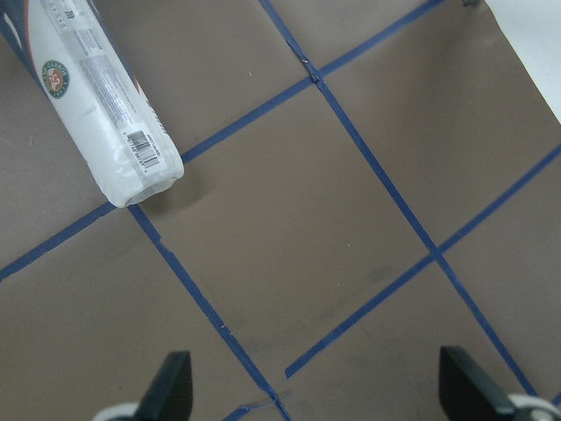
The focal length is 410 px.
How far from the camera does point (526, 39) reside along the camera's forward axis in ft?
1.634

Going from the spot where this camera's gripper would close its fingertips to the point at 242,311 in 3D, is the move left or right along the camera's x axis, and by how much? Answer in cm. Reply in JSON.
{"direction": "left", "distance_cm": 5.2}

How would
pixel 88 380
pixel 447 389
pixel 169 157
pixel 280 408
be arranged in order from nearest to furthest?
pixel 447 389
pixel 169 157
pixel 88 380
pixel 280 408

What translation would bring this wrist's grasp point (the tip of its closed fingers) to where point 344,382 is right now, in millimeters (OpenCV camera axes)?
(54, 124, 271)

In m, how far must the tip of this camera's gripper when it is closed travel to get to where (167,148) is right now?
0.251

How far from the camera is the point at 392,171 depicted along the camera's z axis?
17.97 inches

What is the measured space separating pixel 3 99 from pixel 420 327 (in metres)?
0.486

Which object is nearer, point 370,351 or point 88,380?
point 88,380

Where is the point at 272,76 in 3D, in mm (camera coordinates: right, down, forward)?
(-10, -145, 437)

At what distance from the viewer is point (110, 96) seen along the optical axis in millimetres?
336

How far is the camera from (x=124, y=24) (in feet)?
1.353

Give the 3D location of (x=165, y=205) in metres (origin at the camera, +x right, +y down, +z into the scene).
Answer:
(-0.117, -0.006, 0.409)

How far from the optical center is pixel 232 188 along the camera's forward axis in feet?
1.387

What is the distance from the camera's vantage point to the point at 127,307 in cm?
39.6

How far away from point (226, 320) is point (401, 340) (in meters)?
0.193

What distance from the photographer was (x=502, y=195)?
18.90 inches

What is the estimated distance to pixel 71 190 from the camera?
39.4 cm

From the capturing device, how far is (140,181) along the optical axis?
0.339 m

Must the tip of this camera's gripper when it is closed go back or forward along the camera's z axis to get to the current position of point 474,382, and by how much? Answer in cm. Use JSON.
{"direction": "back", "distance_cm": 4.1}

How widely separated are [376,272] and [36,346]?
1.132 feet

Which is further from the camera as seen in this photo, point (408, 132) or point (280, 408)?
point (408, 132)

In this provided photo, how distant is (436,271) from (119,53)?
39.5 cm

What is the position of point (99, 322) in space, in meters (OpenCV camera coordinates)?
(-0.175, 0.106, 0.391)

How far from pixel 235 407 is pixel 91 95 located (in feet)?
1.054

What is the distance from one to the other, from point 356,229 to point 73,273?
0.289m

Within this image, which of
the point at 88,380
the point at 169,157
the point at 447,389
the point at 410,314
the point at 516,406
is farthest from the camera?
the point at 410,314

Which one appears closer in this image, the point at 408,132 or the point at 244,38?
the point at 244,38
